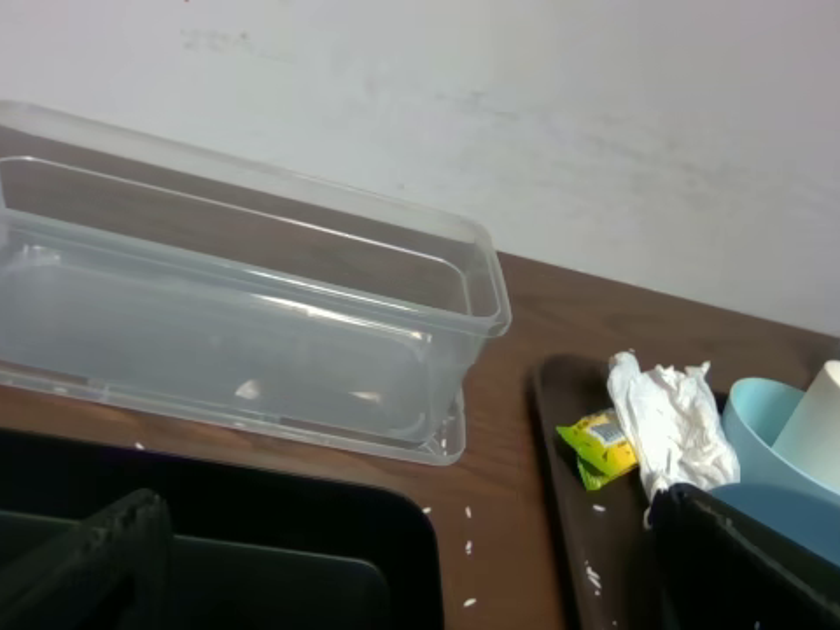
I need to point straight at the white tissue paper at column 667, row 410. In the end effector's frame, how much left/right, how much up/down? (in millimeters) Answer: You'd move 167 mm to the right and 142 mm down.
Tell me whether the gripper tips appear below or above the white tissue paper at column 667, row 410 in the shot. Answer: In the shot, the gripper tips are below the white tissue paper at column 667, row 410.
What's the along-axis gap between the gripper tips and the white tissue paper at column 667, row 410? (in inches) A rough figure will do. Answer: About 9 in, forward only.
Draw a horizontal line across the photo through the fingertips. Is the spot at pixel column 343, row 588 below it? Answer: Yes.
